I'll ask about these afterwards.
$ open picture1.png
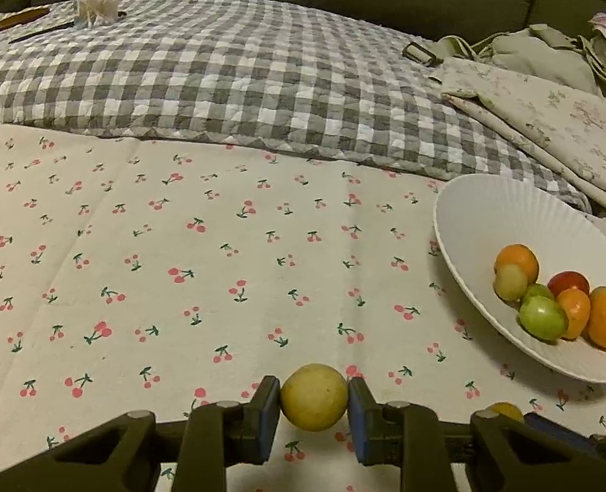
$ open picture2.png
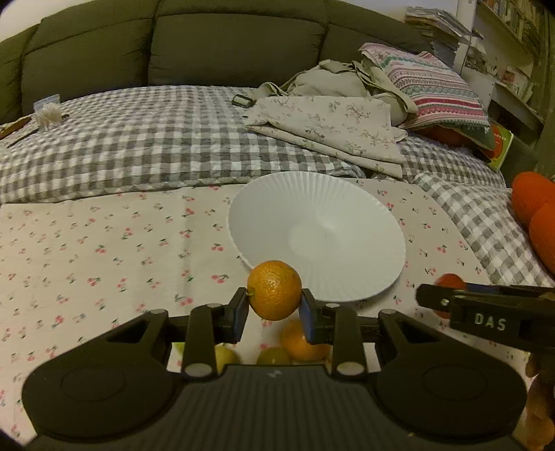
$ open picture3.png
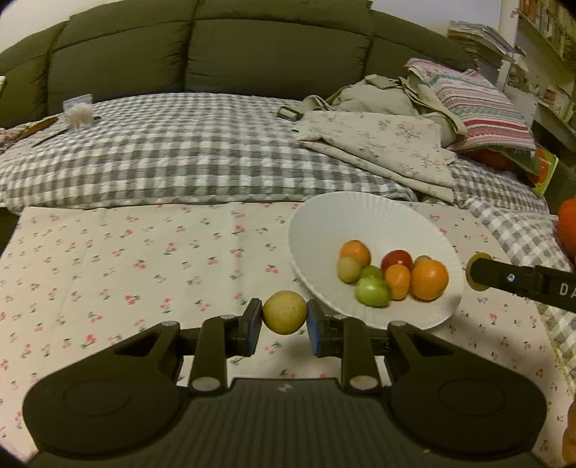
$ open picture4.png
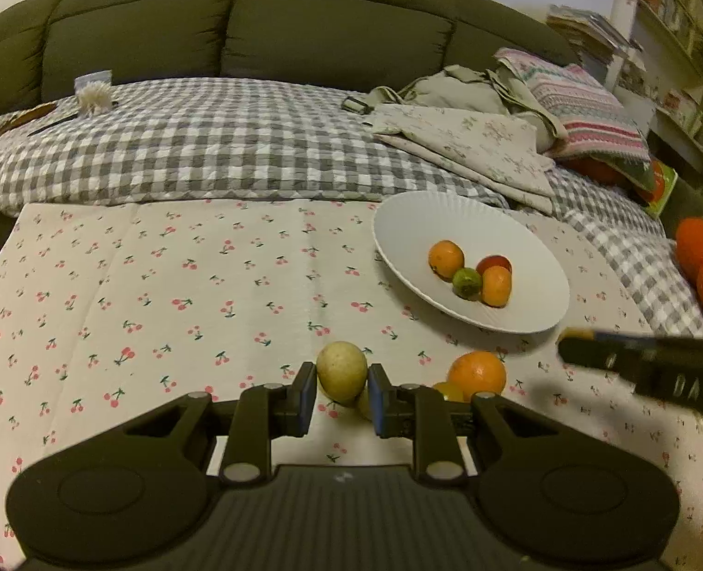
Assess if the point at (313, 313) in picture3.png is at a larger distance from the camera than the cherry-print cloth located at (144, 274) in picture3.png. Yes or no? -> No.
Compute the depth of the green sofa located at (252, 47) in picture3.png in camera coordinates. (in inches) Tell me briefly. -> 26.3 in.
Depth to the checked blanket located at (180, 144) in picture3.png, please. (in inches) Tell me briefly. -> Maybe 14.7 in.
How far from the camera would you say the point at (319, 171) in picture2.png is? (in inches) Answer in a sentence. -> The depth is 16.2 in.
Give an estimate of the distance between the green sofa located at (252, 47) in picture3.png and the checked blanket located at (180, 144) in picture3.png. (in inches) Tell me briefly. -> About 21.4 in.
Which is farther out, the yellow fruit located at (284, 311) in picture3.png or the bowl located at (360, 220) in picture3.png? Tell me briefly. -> The bowl.
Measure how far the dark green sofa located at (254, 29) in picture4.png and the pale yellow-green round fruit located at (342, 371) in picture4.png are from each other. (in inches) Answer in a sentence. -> The distance is about 35.5 in.
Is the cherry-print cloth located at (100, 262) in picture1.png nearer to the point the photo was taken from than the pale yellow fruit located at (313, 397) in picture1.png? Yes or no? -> No.
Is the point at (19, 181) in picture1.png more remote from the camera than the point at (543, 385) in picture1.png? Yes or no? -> Yes.
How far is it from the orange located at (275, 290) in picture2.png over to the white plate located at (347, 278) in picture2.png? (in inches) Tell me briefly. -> Roughly 5.9 in in a straight line.
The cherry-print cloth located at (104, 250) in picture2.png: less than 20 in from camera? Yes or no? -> Yes.
